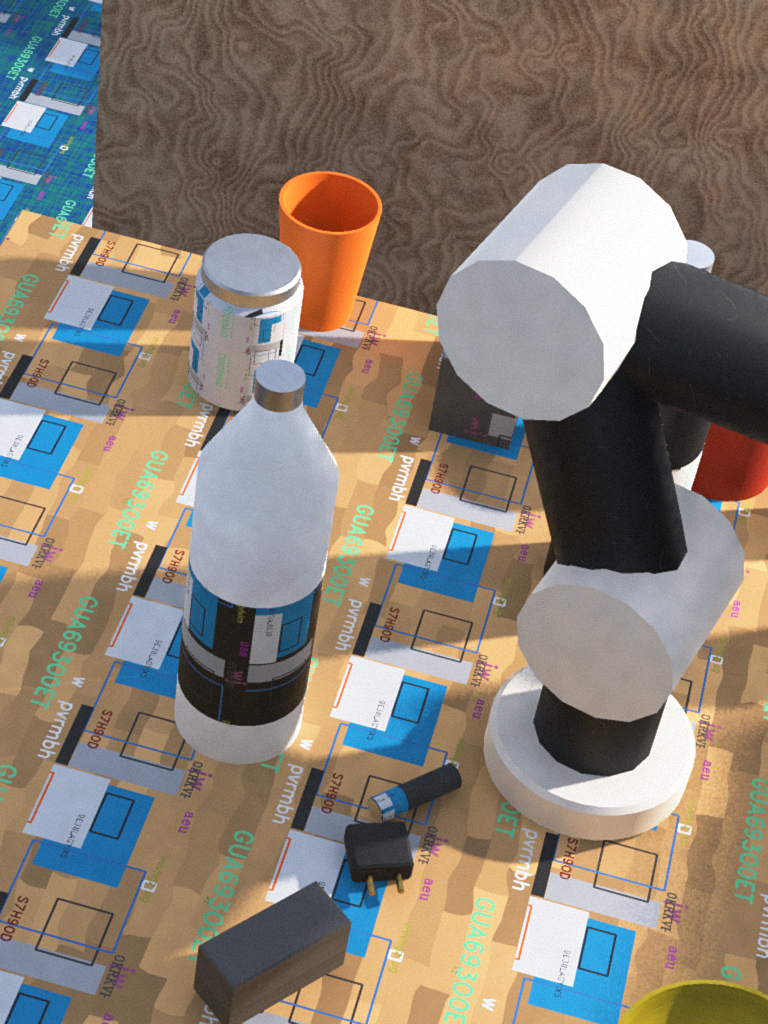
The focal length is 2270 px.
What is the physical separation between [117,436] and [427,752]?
375 millimetres

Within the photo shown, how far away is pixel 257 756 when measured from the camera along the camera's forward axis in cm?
153.6

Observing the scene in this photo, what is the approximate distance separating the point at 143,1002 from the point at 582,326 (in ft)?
1.626

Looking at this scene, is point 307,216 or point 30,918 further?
point 307,216

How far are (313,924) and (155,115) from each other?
98.0cm

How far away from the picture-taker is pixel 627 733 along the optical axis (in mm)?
1497

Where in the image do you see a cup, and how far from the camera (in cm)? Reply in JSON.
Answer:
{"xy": [325, 250], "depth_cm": 180.2}

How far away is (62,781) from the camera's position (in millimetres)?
1508

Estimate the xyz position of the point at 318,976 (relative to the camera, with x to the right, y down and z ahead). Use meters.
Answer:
(-0.041, 0.290, 1.419)

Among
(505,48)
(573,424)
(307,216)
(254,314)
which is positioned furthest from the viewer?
(505,48)

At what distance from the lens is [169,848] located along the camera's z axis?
148.0 cm

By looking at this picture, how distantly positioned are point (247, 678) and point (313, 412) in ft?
1.236

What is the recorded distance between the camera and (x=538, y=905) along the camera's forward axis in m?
1.485

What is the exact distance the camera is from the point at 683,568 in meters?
1.423

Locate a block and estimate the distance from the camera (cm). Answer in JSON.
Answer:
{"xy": [271, 955], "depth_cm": 137.4}

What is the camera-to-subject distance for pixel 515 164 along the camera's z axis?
6.788ft

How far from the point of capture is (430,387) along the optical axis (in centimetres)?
184.1

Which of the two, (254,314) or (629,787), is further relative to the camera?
(254,314)

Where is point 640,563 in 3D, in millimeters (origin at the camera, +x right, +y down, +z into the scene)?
(158, 32, 1402)
